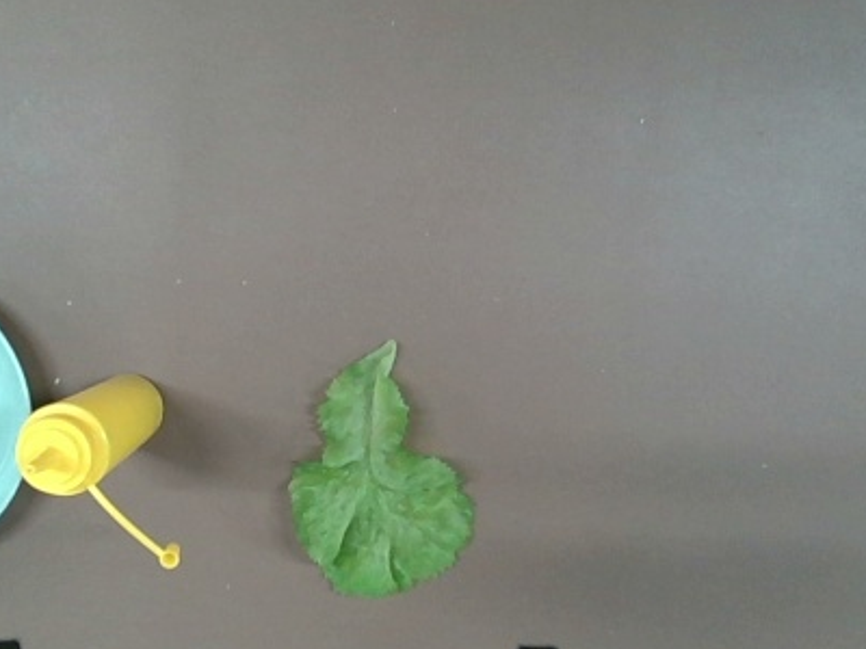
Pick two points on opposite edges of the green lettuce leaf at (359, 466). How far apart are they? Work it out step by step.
Actual span ≈ 13.9 cm
Opposite edges: (327, 399), (415, 583)
Span in pixels = √((415 - 327)² + (583 - 399)²) = 204 px
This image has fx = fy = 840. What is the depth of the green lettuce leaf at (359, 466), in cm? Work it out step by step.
Distance = focal length · actual span / span in pixels = 840 · 13.9 / 204 = 57.2 cm
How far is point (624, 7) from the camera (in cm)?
52.6
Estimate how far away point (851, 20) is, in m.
0.526
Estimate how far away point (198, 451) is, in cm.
56.4
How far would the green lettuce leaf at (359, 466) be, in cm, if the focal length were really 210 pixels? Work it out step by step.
Distance = focal length · actual span / span in pixels = 210 · 13.9 / 204 = 14.3 cm
